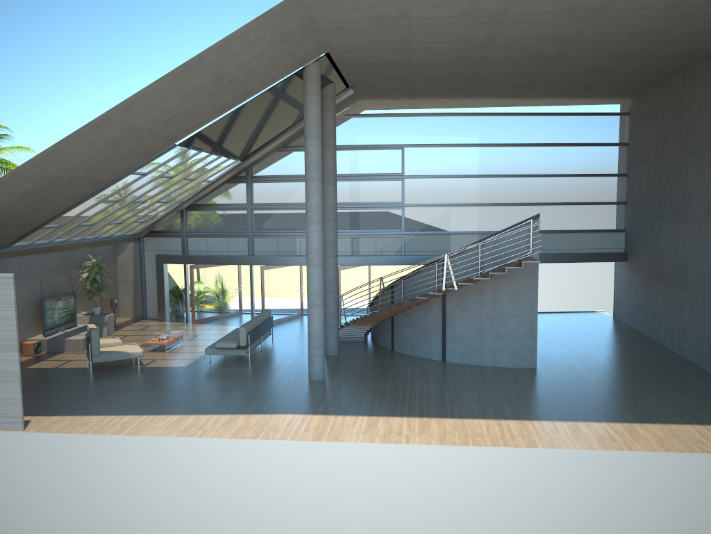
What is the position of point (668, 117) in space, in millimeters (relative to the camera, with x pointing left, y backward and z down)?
(-8358, -16416, -3971)

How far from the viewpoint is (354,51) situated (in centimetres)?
1305

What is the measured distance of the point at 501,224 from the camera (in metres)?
19.7

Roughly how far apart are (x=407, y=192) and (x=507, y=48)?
709 centimetres

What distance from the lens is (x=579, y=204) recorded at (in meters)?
19.7

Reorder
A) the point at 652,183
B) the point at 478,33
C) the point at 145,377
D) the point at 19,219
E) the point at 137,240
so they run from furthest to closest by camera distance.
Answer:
the point at 137,240 → the point at 652,183 → the point at 145,377 → the point at 19,219 → the point at 478,33

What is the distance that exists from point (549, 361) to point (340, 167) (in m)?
8.74

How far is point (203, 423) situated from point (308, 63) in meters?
7.60

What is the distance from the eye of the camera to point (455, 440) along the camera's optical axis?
33.3 ft

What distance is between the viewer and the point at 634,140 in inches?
752

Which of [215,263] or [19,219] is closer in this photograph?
[19,219]

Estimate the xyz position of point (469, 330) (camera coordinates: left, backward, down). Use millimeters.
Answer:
(-2750, -14826, 1530)

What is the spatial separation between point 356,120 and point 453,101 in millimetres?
3171

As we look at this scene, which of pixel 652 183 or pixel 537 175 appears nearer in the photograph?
pixel 652 183

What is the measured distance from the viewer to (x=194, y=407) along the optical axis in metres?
11.9

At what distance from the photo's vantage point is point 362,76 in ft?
51.1

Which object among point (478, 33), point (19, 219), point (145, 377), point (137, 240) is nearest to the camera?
point (478, 33)

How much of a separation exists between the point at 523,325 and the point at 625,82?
298 inches

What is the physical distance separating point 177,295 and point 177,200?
447 cm

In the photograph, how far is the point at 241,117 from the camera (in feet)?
46.5

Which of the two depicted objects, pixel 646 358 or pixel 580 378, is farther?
pixel 646 358

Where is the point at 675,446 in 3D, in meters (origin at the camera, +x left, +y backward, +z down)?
(-5.08, -9.79, 2.85)

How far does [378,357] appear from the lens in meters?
15.7
